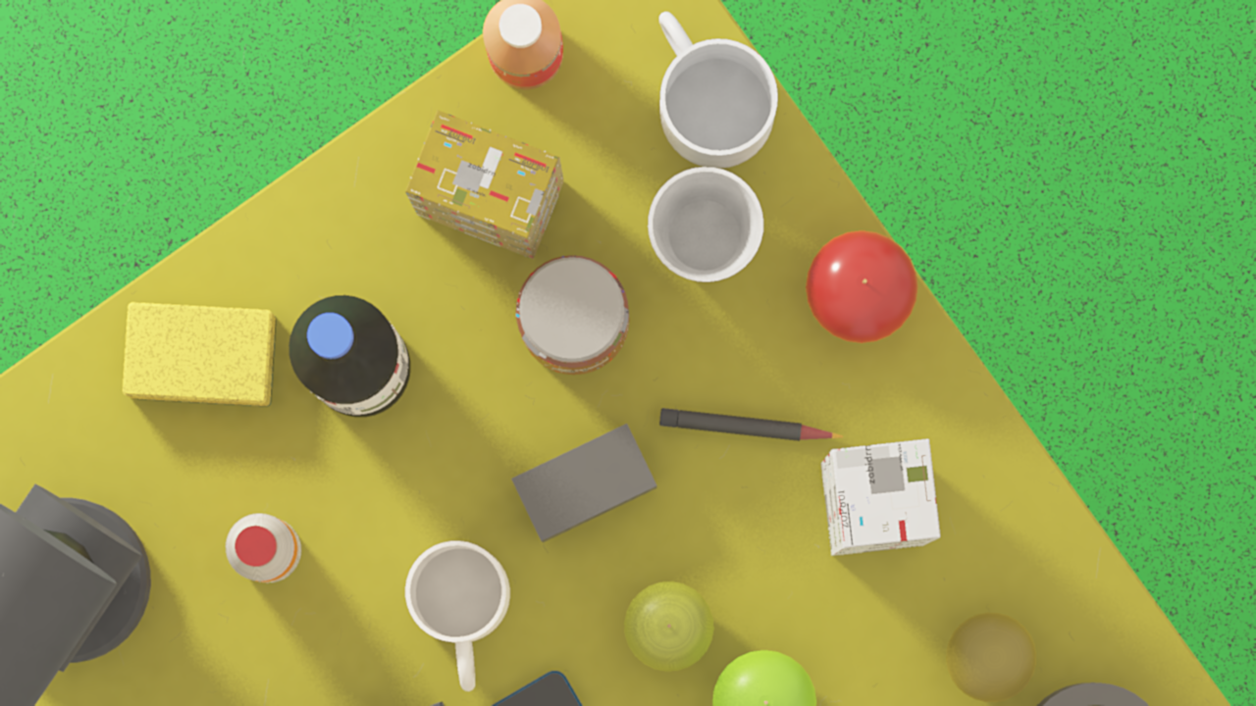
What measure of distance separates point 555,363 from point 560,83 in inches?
9.16

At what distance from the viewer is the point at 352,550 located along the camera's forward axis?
3.140 meters

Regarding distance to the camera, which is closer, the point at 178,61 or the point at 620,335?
the point at 620,335

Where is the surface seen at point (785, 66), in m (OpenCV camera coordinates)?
(0.149, -0.272, 3.960)

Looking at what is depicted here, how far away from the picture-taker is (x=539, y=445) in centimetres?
314.5

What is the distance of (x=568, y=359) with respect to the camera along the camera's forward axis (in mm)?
3051

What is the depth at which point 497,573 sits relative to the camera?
313.3cm

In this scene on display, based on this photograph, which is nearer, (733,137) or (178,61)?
(733,137)

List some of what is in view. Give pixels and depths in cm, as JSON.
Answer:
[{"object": "bottle", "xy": [263, 548], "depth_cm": 303.5}, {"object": "mug", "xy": [715, 99], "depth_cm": 316.0}]

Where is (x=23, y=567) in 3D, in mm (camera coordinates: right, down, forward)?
(-359, 127, 2480)

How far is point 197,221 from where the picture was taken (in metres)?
3.952

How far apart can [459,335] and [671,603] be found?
0.264 metres

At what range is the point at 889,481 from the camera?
2948mm

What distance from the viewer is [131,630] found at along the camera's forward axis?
10.250 ft

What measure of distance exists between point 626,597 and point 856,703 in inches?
7.45

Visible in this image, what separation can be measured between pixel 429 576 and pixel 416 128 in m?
0.339

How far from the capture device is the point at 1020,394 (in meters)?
3.934
